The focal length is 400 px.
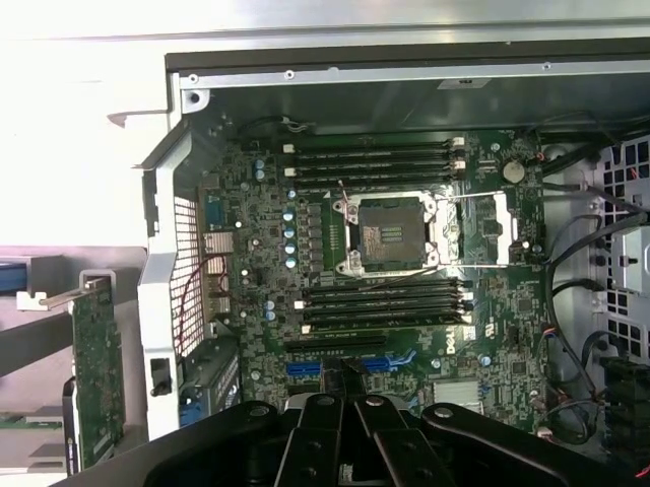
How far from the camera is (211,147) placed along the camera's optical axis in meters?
0.275

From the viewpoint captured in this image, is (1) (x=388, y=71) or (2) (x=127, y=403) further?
(2) (x=127, y=403)

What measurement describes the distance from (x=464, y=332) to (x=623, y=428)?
0.448ft

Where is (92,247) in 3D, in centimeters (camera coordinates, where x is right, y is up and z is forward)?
(-21.5, 0.1, 36.8)

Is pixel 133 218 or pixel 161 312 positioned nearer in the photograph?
pixel 161 312

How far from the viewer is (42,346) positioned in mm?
317

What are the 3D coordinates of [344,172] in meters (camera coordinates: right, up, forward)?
(0.018, 0.067, 0.356)

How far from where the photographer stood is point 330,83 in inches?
8.34

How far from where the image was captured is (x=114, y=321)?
1.122 ft

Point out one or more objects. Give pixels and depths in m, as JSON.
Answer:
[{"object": "motherboard", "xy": [253, 253], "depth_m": 0.357}, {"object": "gpu", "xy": [98, 375], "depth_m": 0.316}]

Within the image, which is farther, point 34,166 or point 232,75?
point 34,166

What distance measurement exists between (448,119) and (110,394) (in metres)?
0.362

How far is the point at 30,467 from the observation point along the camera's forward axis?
0.349 metres

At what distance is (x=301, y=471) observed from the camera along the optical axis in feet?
0.242

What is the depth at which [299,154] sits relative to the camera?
34.8 centimetres

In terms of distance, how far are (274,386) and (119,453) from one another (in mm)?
142

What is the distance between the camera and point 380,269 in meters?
0.359

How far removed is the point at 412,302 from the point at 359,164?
13.3 cm
